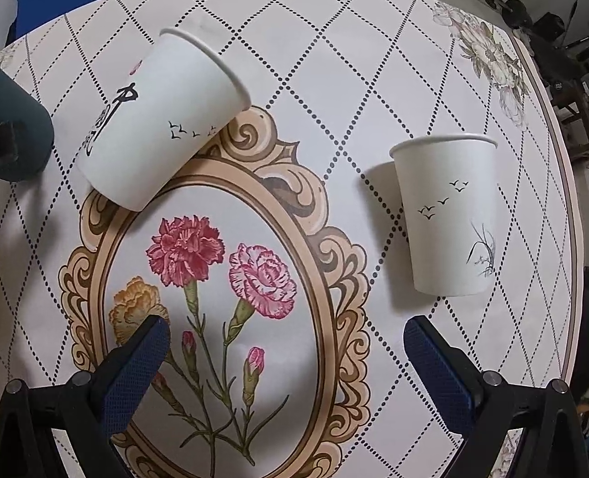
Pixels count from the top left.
Of point 464,165 and point 412,54, the one sitting further away is point 412,54.
In camera coordinates, the table at 380,41 has a depth of 196 millimeters.
The actual distance between the table at 380,41 and point 223,281 is close to 235 millimeters.
Point 210,72 appears at a camera distance of 111 millimeters.
